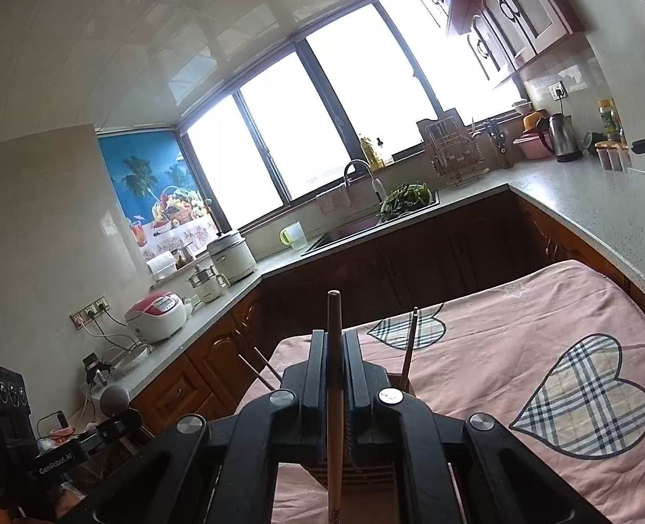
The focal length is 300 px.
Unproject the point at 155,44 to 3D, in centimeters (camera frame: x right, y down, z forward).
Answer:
(-94.4, -120.8, 114.1)

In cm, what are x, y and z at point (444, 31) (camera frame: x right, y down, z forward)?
(72.5, -139.8, 130.3)

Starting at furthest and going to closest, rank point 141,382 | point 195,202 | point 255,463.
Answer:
point 195,202, point 141,382, point 255,463

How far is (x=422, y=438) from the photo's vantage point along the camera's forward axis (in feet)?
0.201

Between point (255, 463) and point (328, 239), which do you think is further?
point (328, 239)

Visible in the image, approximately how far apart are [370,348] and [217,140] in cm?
240.9

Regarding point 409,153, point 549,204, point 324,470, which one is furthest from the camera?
point 409,153

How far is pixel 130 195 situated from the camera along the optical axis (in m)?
1.812

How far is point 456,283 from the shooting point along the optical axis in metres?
1.385

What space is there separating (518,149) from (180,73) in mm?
2247

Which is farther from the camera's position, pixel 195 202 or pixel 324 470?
pixel 195 202

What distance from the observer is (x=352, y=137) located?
2014 millimetres

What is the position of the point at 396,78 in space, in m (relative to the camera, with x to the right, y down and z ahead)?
(0.507, -1.284, 1.760)

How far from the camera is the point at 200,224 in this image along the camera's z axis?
7.879 ft

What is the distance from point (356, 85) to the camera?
1.875m

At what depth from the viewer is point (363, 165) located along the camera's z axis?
187.3 centimetres

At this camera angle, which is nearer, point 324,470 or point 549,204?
point 324,470

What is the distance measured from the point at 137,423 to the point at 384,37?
235.0 cm

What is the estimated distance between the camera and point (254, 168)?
93.60 inches

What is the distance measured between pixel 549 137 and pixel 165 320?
2052 mm

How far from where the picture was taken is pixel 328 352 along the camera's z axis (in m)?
0.108

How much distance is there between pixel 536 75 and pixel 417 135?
94.9 centimetres

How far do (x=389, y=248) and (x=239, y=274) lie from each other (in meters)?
0.969
